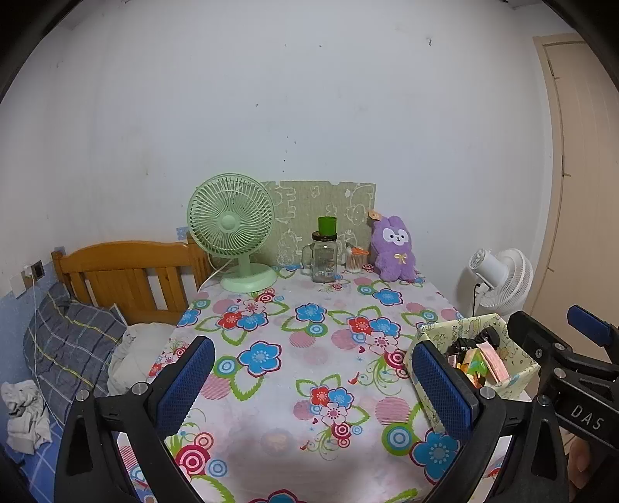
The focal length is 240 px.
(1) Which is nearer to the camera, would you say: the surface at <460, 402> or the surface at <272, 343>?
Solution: Between the surface at <460, 402> and the surface at <272, 343>, the one closer to the camera is the surface at <460, 402>.
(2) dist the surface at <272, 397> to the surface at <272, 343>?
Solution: The Euclidean distance from the surface at <272, 397> to the surface at <272, 343> measures 5.2 inches.
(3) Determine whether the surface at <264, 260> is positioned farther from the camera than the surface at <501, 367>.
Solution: Yes
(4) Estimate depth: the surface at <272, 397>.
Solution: Relative to the camera, the surface at <272, 397> sits at a depth of 13.3 inches.
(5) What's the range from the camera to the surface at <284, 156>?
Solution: The estimated depth of the surface at <284, 156> from the camera is 26.7 inches.
